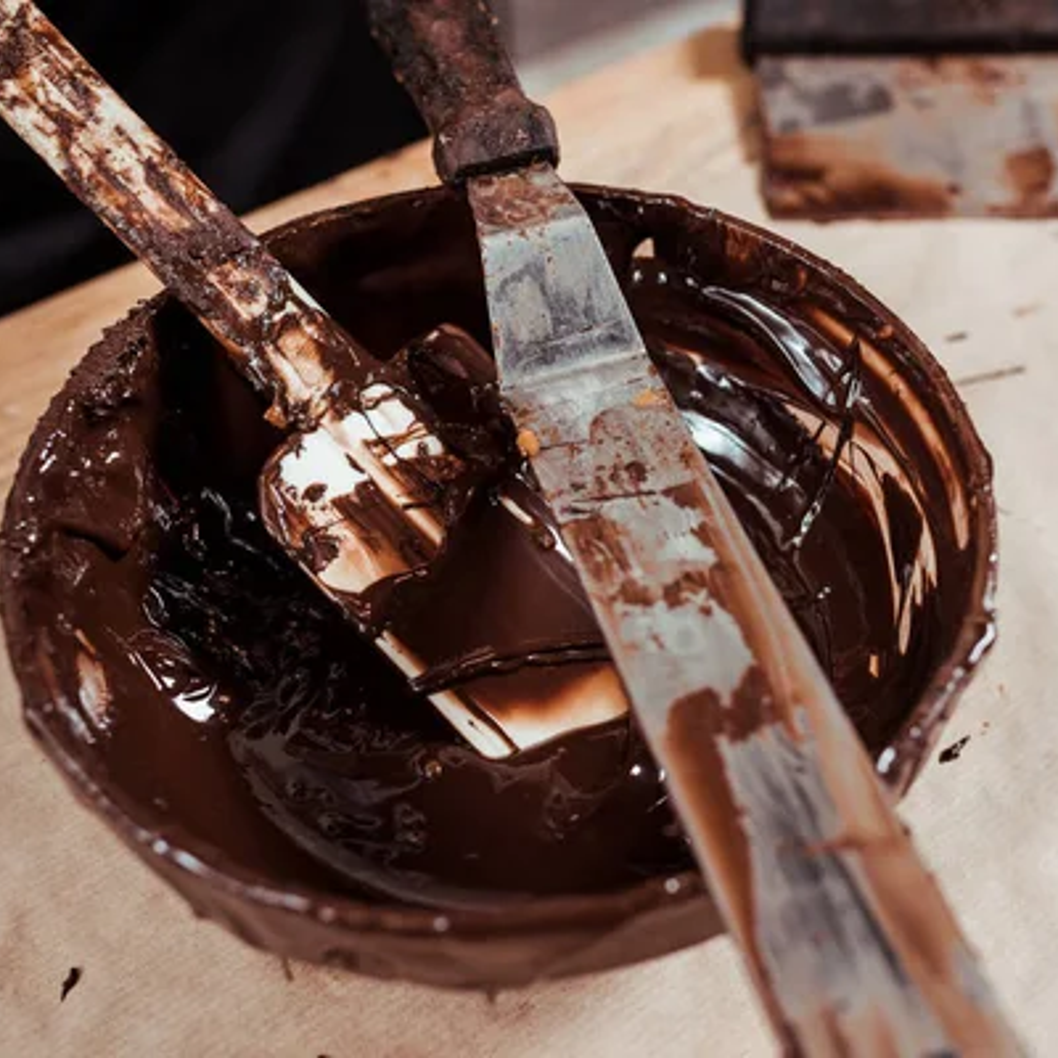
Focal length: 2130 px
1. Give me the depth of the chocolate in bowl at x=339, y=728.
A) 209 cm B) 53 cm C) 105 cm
B)
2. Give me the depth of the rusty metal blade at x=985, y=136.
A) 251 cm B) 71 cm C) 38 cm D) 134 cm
B)
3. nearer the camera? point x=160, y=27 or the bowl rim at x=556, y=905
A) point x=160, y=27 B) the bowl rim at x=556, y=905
B)
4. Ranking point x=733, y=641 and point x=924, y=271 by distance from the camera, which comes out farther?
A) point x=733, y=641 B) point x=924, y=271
B)
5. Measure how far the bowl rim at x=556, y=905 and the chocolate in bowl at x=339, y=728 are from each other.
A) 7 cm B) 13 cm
B)
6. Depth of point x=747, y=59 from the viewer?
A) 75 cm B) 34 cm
A)
